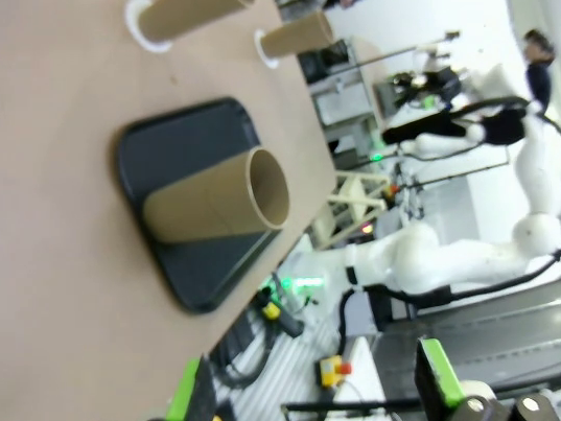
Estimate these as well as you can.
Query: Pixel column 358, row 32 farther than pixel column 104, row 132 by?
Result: Around 2.442 m
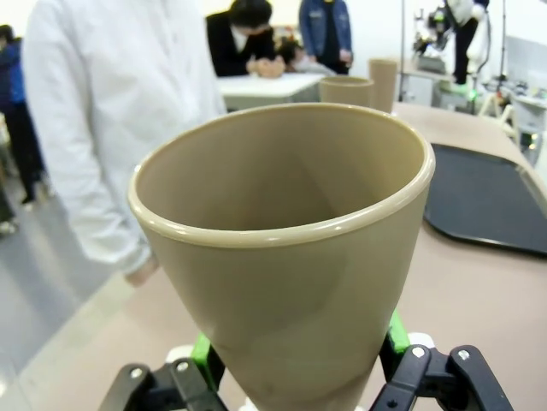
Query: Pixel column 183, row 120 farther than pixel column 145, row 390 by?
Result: Around 0.473 m
